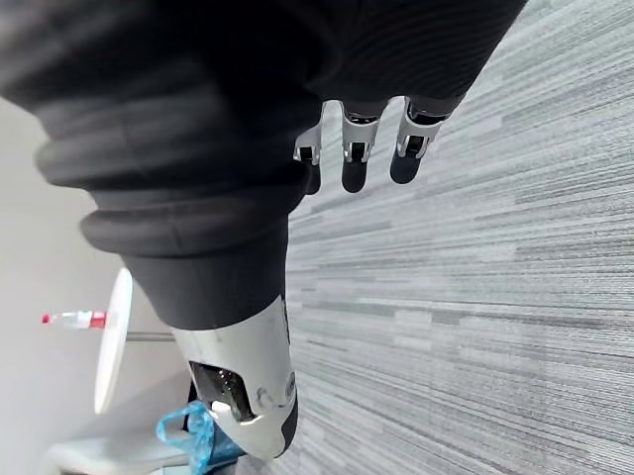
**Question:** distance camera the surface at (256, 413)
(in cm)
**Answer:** Roughly 9.2 centimetres from the viewpoint.

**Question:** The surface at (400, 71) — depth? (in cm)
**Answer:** The camera is 6.5 centimetres from the surface at (400, 71).

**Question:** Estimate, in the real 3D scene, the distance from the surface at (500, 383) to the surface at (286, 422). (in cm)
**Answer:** Best guess: 63.4 centimetres.

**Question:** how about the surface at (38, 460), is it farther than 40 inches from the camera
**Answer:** Yes

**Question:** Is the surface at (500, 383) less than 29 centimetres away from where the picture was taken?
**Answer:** No

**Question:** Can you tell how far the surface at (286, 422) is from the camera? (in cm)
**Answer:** 11.4 centimetres.

